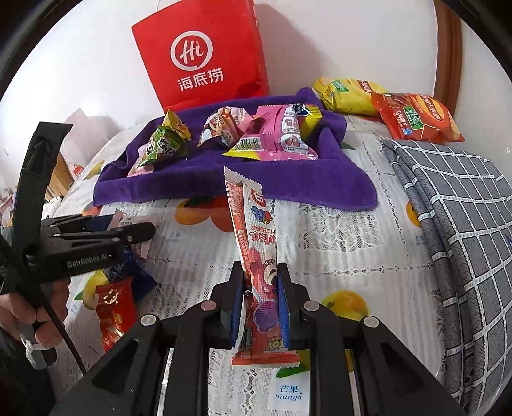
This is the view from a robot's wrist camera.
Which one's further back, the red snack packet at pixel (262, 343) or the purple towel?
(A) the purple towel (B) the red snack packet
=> (A)
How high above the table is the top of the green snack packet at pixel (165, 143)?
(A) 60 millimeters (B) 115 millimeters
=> (A)
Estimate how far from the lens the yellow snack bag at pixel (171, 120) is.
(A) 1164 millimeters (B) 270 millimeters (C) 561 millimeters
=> (B)
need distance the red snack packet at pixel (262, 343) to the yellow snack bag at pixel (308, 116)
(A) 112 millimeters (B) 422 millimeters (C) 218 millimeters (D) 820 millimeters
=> (C)
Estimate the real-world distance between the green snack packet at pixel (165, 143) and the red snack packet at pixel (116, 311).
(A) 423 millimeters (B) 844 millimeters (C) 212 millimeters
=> (C)
